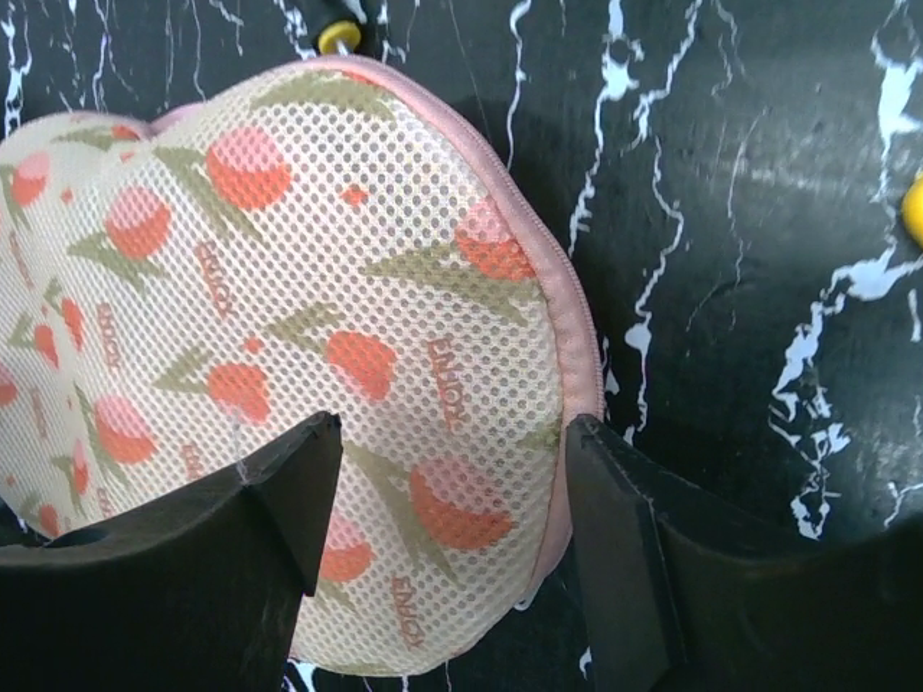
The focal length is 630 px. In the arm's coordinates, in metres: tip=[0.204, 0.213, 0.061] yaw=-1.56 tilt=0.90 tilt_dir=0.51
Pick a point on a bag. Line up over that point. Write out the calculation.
Bag: pixel (287, 260)
Spot straight below the gripper: (461, 421)
Offset right in the picture ≈ -0.049 m
Offset up in the picture ≈ 0.041 m
Picture right, in the arm's axes = (cos(yaw), sin(yaw)) = (cos(-1.56), sin(-1.56)) = (0.011, -1.000)
Picture up, in the arm's axes = (-sin(yaw), cos(yaw)) = (1.000, 0.011)
Move = offset right × picture right + offset up × picture up = -0.049 × (0.011, -1.000) + 0.041 × (1.000, 0.011) = (0.040, 0.049) m
Goal = tip + move = (0.204, 0.213) + (0.040, 0.049) = (0.244, 0.262) m
Distance to move = √(0.040² + 0.049²) = 0.063 m
Lined up before the move (within 0.02 m)? 0.063 ≥ 0.02, so no
